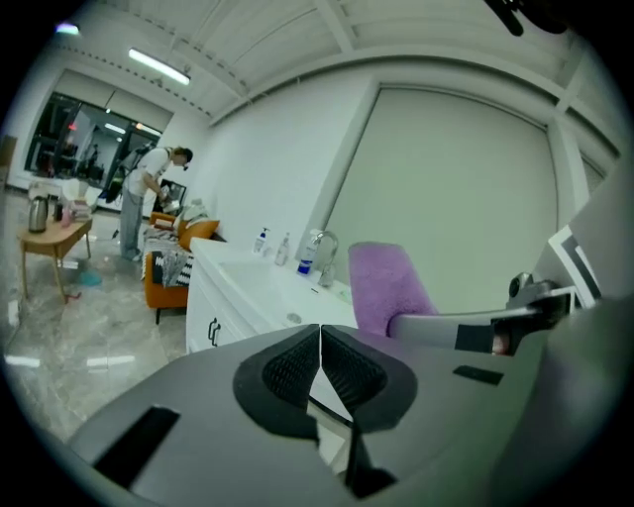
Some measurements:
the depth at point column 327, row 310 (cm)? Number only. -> 61.4
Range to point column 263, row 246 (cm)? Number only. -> 81.5
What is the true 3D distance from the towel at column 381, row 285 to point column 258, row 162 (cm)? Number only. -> 156.1
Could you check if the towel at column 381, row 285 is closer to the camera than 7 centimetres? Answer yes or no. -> no
